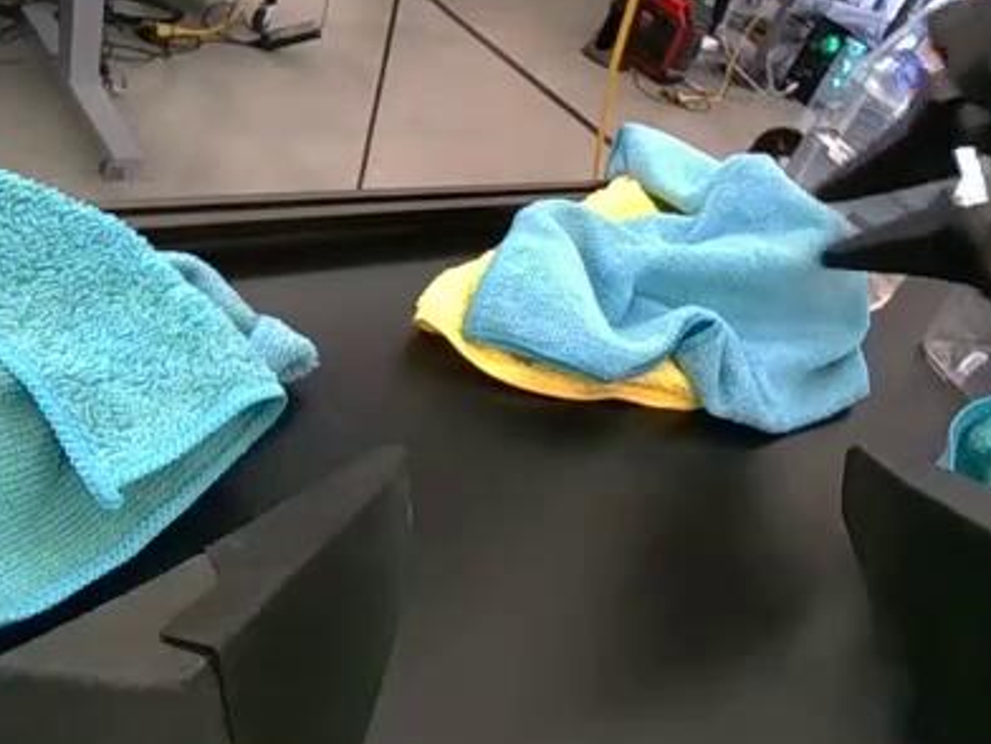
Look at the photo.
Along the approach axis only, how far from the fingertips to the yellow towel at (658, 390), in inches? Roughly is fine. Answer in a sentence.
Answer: In the gripper's forward direction, the gap from the tips to the yellow towel at (658, 390) measures 10 inches.
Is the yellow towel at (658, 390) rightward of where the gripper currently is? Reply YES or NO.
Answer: YES
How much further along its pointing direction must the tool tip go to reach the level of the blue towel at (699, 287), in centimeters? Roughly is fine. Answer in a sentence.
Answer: Counting only the direction the gripper points, the blue towel at (699, 287) is ahead of the jaw tips by 28 centimeters.
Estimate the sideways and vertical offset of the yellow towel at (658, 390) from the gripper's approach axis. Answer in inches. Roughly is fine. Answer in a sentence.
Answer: The alignment correction needed for the yellow towel at (658, 390) in the gripper's frame is 1 inch to the right and 3 inches down.
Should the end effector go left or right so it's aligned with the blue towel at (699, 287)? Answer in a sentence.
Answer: The blue towel at (699, 287) lies to the gripper's right.
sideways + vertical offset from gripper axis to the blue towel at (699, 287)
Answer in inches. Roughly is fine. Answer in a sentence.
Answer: To center the blue towel at (699, 287) on the tool axis, the gripper moves 2 inches right and 2 inches down.
